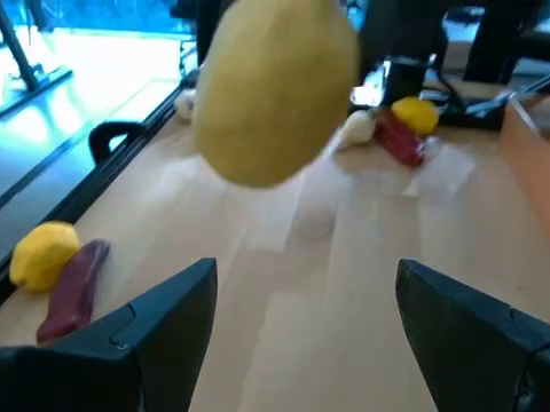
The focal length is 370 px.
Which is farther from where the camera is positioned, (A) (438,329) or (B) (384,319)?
(B) (384,319)

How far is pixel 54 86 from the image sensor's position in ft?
9.023

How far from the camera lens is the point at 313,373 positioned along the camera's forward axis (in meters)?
0.290

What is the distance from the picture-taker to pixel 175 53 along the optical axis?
321.6 centimetres

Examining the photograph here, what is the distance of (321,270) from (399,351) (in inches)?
4.04

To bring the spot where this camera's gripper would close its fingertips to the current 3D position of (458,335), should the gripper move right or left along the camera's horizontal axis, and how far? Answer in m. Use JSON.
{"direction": "right", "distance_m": 0.026}

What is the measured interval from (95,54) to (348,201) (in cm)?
347.4

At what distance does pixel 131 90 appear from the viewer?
8.748 ft

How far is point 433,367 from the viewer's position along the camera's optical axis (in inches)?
3.33

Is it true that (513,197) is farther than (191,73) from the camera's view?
No

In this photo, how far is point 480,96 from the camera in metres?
0.633

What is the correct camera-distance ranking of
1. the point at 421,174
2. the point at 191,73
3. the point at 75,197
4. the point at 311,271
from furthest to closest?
1. the point at 191,73
2. the point at 421,174
3. the point at 75,197
4. the point at 311,271

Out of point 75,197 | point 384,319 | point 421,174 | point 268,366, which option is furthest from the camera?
point 421,174

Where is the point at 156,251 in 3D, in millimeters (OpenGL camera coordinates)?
(-124, -47, -388)

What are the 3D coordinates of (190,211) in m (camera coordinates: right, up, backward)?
(-0.098, -0.006, -0.433)

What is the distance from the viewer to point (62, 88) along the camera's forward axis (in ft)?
8.895

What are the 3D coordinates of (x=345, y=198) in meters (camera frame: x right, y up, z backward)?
(0.085, 0.009, -0.448)

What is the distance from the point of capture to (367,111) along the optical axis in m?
0.529

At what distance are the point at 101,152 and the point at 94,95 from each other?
2457 millimetres

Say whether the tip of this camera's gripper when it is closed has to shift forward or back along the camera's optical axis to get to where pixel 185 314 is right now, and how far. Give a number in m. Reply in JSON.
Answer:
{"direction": "back", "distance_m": 0.032}

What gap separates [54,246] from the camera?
0.342 metres

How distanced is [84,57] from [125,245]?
3.398 meters

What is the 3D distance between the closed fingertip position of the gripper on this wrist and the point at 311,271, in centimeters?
26.2

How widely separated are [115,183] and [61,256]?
151mm

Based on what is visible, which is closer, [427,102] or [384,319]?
[384,319]

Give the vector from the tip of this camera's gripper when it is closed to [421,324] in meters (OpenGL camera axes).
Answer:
(0.025, -0.009, 0.019)

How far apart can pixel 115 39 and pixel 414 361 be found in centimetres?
397.2
